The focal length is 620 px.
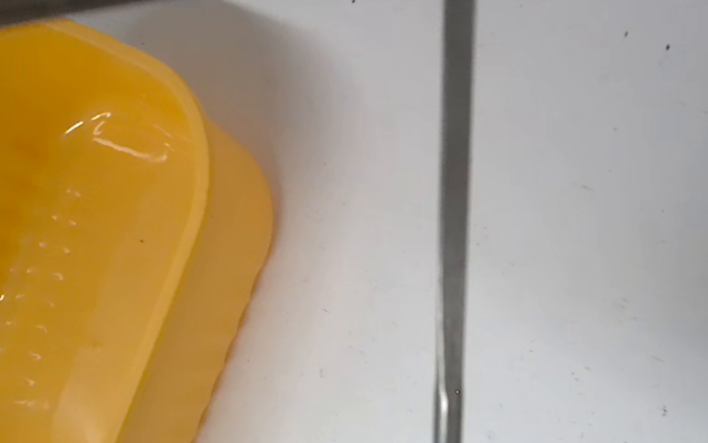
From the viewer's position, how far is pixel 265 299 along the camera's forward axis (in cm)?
28.8

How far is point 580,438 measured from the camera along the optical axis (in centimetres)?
21.9

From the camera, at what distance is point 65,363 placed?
1.063 feet

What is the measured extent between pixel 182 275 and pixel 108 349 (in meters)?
0.109

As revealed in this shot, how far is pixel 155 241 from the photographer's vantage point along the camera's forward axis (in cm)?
31.7

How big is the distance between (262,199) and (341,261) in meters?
0.041

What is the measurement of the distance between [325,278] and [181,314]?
65mm

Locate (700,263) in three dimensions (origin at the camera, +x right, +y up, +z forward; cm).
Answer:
(12.9, -1.5, 21.8)

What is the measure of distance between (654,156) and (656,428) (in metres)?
0.097

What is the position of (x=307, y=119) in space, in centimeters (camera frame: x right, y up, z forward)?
(-1.9, 4.1, 30.0)

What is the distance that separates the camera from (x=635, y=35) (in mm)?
248

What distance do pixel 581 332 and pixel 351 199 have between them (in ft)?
0.372

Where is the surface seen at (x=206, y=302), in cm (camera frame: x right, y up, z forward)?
(-5.9, -3.3, 26.0)

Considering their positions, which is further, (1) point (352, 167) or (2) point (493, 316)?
(1) point (352, 167)

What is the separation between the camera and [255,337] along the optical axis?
0.938ft

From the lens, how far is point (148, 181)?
0.326 metres

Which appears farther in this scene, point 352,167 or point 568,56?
point 352,167

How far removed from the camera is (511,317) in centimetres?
24.1

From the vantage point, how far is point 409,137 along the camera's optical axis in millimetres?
277

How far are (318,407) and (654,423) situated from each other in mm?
138
